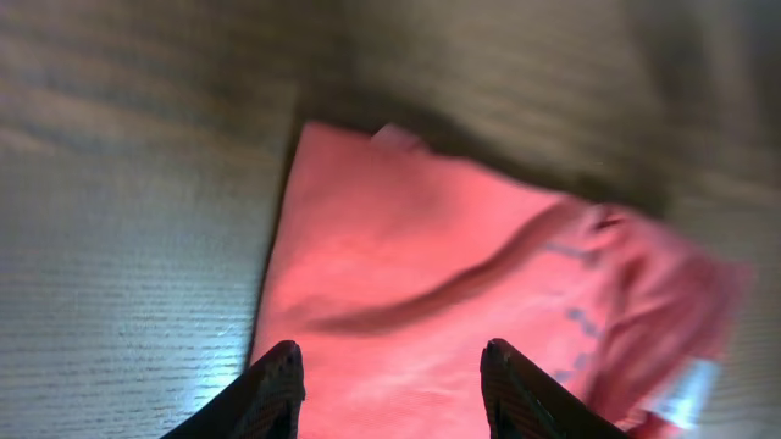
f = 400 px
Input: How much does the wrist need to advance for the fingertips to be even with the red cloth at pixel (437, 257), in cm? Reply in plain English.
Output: Moving straight along its axis, the tool tip reaches the level of the red cloth at pixel (437, 257) after 9.3 centimetres.
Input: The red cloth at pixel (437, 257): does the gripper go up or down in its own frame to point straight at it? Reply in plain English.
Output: For pointing at the red cloth at pixel (437, 257), the required vertical shift in the gripper's own frame is down.
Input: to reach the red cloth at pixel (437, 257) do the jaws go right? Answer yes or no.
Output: Yes.
